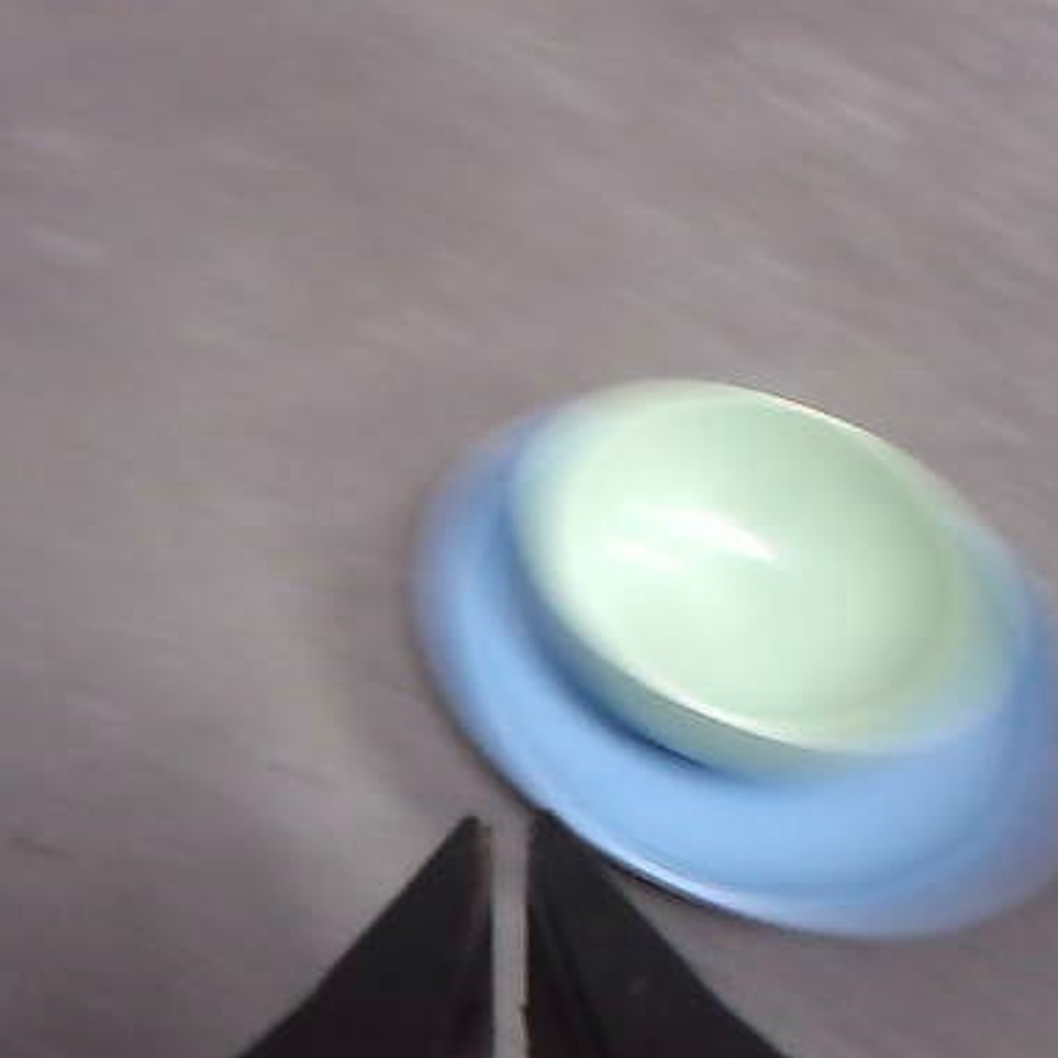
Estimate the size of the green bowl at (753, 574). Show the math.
Actual span ≈ 14.1 cm
Opposite edges: (556, 623), (964, 512)
Apparent span = √((964 - 556)² + (623 - 512)²) = 423 px
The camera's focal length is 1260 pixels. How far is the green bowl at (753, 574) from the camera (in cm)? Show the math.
Depth = focal length · actual span / apparent span = 1260 · 14.1 / 423 = 42.0 cm
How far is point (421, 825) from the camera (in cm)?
36.5
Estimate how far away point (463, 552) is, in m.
0.44
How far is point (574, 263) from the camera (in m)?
0.56
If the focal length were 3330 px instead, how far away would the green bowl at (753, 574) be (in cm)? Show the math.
Depth = focal length · actual span / apparent span = 3330 · 14.1 / 423 = 111.0 cm
